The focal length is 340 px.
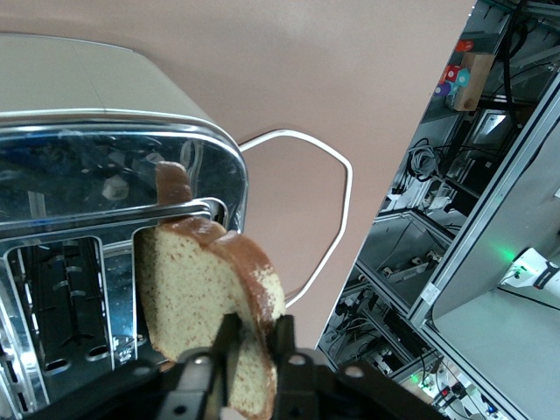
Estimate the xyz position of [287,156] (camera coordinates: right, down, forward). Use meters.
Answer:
(0.007, -0.074, 0.454)

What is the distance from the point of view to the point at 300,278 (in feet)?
2.130

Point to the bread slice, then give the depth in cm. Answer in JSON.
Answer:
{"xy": [206, 292], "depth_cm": 17.1}

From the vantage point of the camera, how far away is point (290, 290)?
65.4 cm

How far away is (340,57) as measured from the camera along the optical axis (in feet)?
1.352

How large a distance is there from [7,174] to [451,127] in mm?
2258

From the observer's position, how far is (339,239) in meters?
0.640

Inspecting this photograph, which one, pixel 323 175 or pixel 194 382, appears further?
pixel 323 175

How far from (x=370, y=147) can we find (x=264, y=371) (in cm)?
45.5

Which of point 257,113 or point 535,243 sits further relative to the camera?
point 535,243

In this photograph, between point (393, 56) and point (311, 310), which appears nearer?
point (393, 56)

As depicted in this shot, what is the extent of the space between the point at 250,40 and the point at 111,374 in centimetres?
32.3

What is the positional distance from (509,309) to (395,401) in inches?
75.49

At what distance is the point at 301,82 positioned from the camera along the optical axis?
0.401m

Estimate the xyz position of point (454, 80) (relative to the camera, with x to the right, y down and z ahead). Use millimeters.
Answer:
(870, -658, 1694)

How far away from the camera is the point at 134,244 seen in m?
0.180

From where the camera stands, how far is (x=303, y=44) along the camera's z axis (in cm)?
37.3

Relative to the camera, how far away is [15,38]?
228mm
